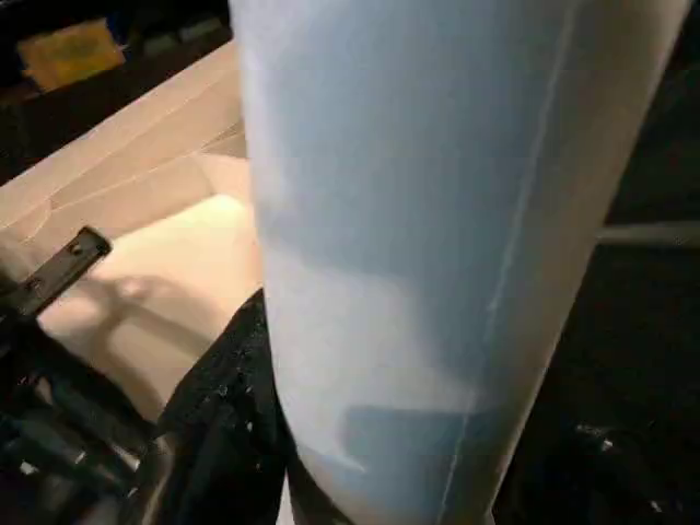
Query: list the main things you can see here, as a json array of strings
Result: ["large pale cylindrical object", "black gripper parts", "open cardboard box", "yellowish object in the background"]
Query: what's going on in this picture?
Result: a big pale, smooth cylinder-like object fills the middle of the view, with black gripper parts near it and a lit open cardboard box behind on the left.
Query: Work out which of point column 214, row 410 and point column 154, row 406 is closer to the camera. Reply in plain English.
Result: Between point column 154, row 406 and point column 214, row 410, the nearer to the camera turns out to be point column 214, row 410.
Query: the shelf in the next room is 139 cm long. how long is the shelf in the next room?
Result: the shelf in the next room is 139 cm long.
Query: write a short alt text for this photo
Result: close-up of a smooth whitish cylinder with shadows on it, beside black mechanical parts and an open box.
